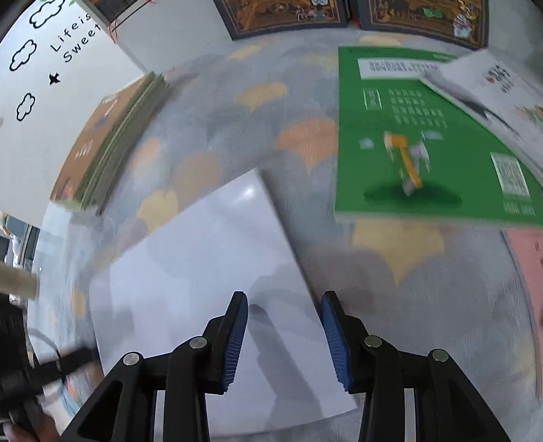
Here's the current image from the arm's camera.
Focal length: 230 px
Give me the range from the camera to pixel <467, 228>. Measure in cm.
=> 9.8 centimeters.
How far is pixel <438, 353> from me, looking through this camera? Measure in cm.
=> 5.7 centimeters.
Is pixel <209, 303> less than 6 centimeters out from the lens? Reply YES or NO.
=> NO.
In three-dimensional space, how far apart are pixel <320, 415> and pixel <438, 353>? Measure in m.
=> 0.075 meters.
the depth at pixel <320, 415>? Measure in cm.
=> 9.0 centimeters.
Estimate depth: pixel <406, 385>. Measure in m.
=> 0.055 meters.
